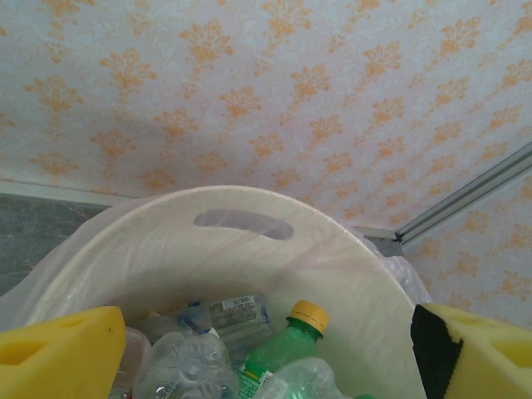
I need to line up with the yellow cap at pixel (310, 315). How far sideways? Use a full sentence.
The lateral move that lines the hand up with the yellow cap at pixel (310, 315) is 0.035 m to the right.
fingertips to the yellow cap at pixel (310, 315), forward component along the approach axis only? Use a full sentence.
Along the gripper's pointing direction, the yellow cap at pixel (310, 315) lies ahead of the fingertips by 0.125 m.
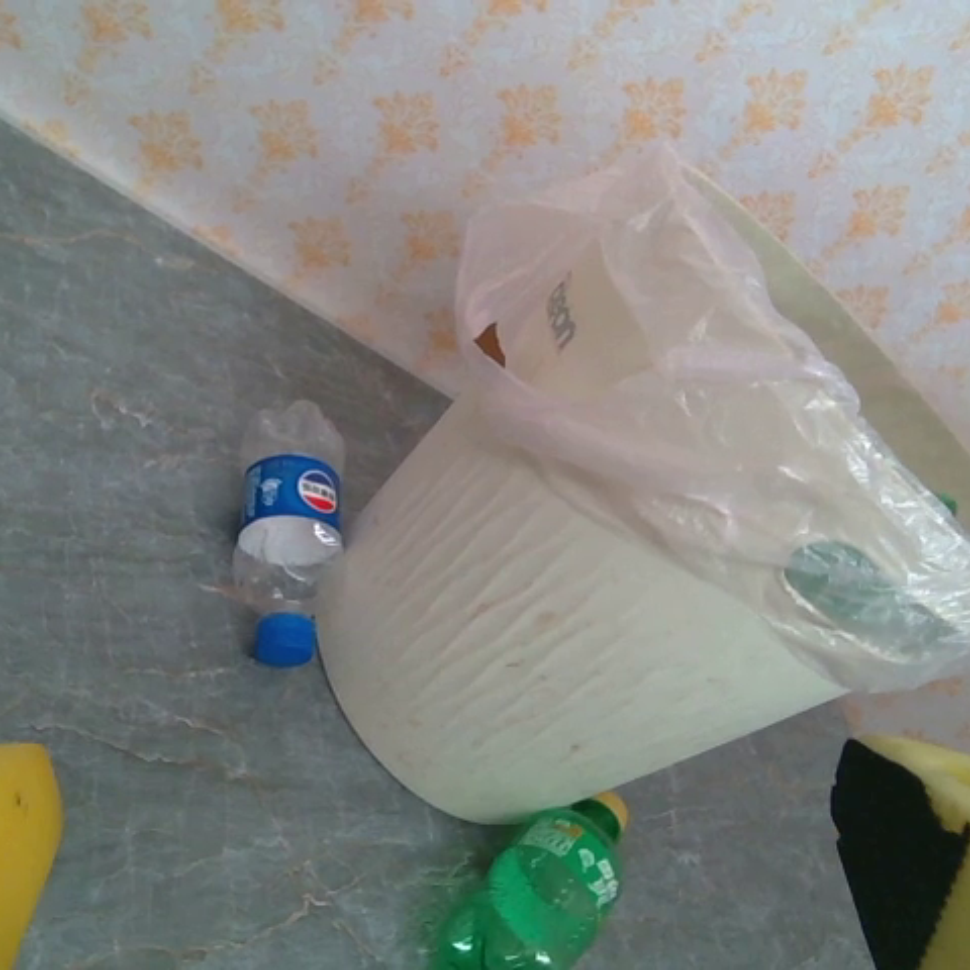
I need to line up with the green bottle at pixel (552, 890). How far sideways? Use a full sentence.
The lateral move that lines the hand up with the green bottle at pixel (552, 890) is 0.055 m to the right.
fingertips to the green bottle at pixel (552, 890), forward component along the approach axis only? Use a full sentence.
Along the gripper's pointing direction, the green bottle at pixel (552, 890) lies ahead of the fingertips by 0.193 m.
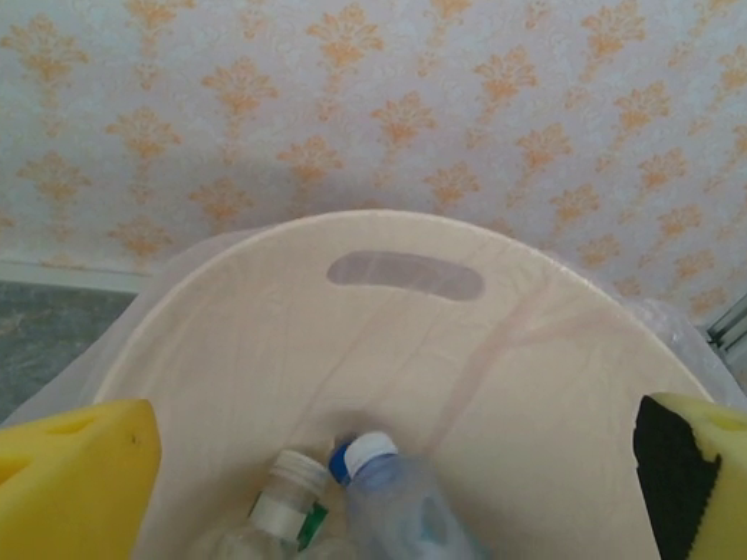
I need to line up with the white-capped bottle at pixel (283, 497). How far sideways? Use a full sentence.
The lateral move that lines the hand up with the white-capped bottle at pixel (283, 497) is 0.075 m to the left.
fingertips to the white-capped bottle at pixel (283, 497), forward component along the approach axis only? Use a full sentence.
Along the gripper's pointing direction, the white-capped bottle at pixel (283, 497) lies ahead of the fingertips by 0.196 m.
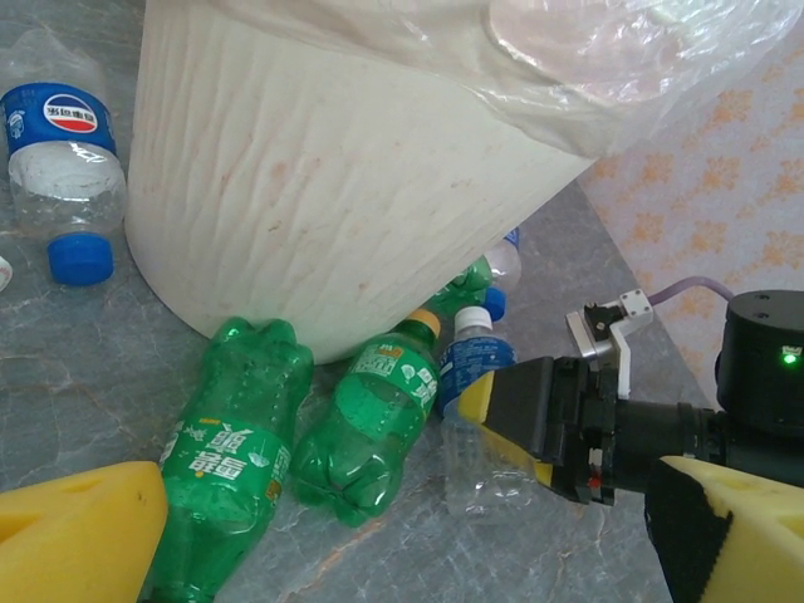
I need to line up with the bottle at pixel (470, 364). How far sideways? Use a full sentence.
The lateral move that lines the hand up with the bottle at pixel (470, 364) is 0.048 m to the right.
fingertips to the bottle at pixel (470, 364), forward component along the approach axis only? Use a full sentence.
Along the gripper's pointing direction, the bottle at pixel (470, 364) lies ahead of the fingertips by 0.227 m.
